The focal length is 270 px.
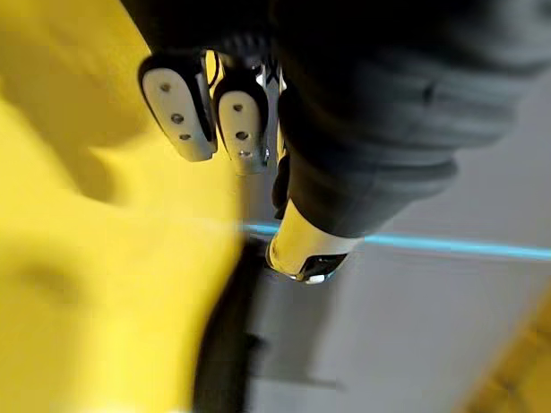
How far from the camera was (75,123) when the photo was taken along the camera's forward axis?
0.105 m

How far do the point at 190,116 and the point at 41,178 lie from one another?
0.054m

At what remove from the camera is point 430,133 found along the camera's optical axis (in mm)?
58

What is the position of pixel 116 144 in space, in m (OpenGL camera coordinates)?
(-0.072, 0.028, -0.127)

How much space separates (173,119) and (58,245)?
64mm

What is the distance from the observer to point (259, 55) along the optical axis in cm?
8.8

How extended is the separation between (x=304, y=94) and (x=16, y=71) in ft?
0.291

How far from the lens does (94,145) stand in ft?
0.377

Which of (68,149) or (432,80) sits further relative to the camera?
(68,149)

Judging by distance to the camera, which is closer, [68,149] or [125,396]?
[68,149]

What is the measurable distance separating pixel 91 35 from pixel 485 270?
3.541 feet

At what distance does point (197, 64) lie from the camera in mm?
94

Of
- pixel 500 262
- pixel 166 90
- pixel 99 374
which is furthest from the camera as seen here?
pixel 500 262

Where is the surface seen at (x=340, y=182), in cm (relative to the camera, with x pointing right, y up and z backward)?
(1.7, 0.6, -6.8)

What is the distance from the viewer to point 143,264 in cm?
16.2

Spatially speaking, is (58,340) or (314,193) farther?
(58,340)

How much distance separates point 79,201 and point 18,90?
4.2 centimetres

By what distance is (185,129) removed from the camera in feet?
0.381

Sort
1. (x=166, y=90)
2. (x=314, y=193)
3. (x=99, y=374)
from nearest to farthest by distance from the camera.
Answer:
(x=314, y=193) < (x=166, y=90) < (x=99, y=374)

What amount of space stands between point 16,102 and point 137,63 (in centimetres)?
6.3

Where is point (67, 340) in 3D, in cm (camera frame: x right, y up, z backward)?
(-8.6, -5.6, -11.5)

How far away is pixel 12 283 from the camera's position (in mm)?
89

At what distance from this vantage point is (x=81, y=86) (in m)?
0.106
